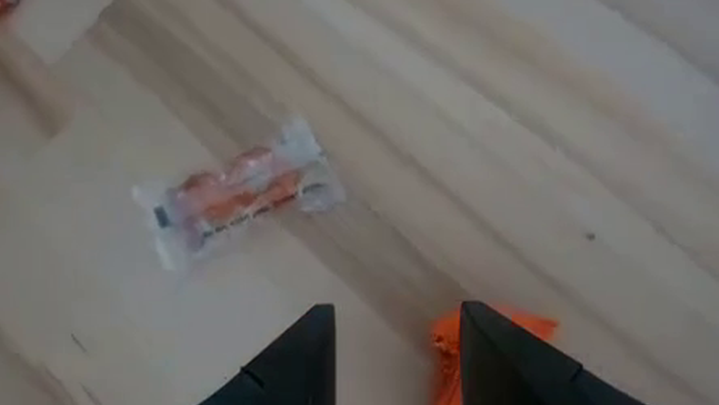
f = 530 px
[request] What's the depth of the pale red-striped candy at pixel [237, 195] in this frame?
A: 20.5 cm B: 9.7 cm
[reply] A
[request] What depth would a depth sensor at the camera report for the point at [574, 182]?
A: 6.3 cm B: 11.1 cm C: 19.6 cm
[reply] C
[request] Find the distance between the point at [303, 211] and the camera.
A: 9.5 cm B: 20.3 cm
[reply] B
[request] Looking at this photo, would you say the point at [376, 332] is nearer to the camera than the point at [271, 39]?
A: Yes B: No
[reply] A
